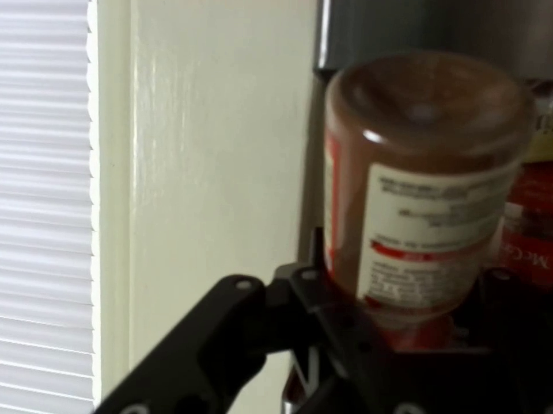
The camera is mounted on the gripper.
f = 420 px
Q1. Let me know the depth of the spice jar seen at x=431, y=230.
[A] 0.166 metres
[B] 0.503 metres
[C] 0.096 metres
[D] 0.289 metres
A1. C

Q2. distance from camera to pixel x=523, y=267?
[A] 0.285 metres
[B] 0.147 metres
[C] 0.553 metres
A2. B

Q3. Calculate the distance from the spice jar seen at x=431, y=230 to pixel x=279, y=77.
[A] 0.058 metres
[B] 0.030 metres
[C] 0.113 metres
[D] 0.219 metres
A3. C

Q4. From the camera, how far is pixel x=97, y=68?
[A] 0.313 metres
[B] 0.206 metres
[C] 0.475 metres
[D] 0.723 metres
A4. A

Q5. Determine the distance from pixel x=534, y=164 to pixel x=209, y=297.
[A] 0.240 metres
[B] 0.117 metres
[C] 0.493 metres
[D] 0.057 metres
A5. B

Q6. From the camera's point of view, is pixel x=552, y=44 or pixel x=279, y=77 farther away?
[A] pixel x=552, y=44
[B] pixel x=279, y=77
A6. B

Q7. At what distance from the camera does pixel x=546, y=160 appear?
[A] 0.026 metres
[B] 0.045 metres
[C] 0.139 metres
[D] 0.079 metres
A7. C

